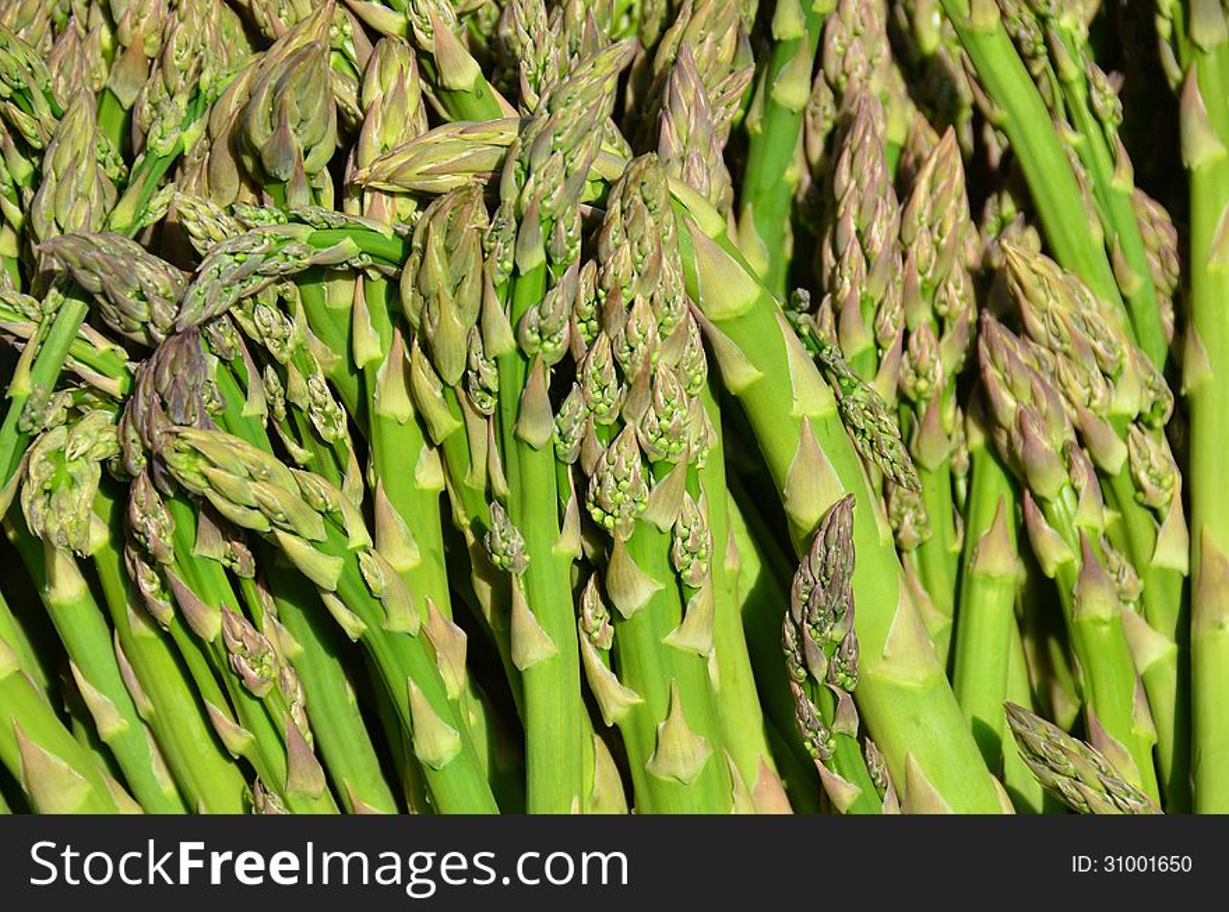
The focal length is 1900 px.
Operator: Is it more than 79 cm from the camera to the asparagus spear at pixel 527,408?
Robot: no
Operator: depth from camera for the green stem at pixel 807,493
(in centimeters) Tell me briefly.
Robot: 39.7 cm.
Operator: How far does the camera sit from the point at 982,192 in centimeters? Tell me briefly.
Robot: Maybe 47.3 cm.
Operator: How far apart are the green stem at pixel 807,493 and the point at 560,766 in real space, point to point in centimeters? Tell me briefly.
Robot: They're about 7.6 cm apart.
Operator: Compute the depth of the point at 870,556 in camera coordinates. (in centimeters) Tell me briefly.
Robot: I'd estimate 40.1 cm.
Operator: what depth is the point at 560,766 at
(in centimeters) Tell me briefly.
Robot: I'd estimate 39.2 cm.
